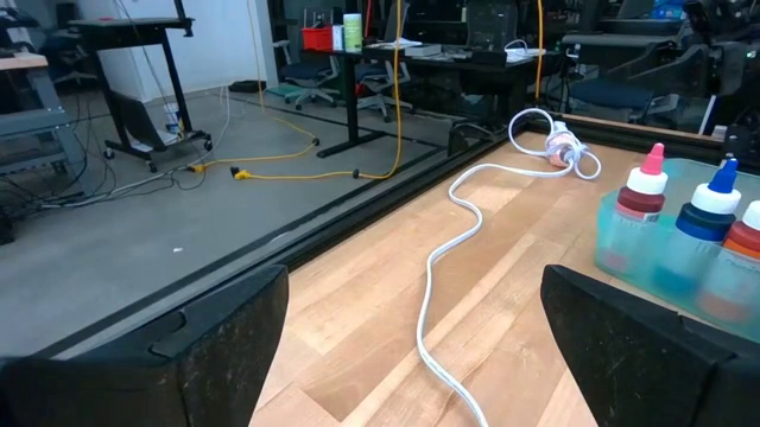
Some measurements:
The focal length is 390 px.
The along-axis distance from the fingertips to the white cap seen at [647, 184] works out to 212 millimetres.
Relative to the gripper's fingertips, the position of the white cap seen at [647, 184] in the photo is higher.
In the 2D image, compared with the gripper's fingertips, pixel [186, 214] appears higher.
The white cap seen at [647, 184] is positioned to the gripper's right.
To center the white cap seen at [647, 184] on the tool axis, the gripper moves 209 millimetres to the right and 26 millimetres down.
